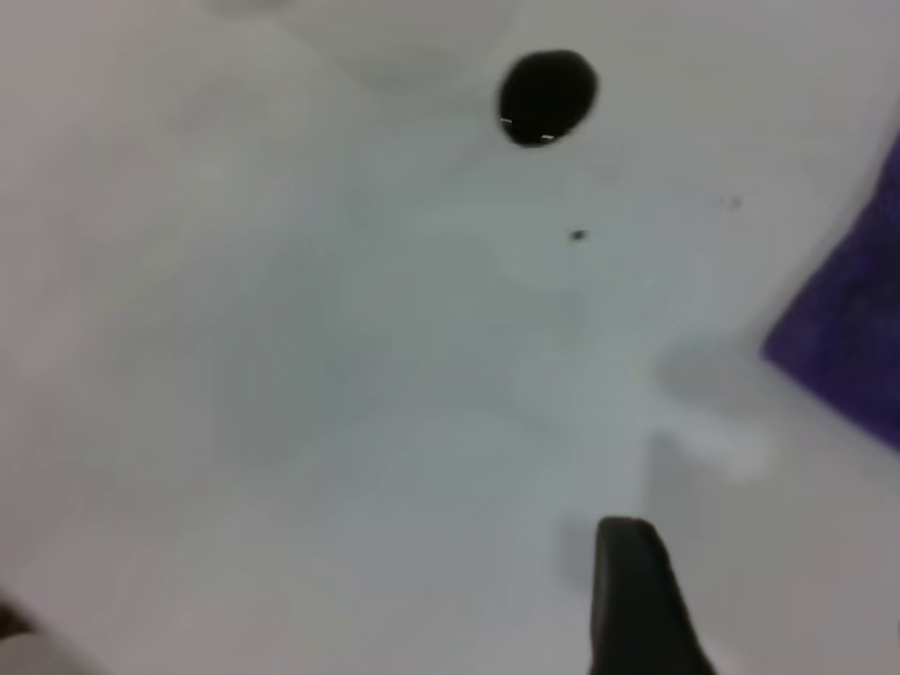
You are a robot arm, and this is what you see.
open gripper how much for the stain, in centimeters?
about 4 centimetres
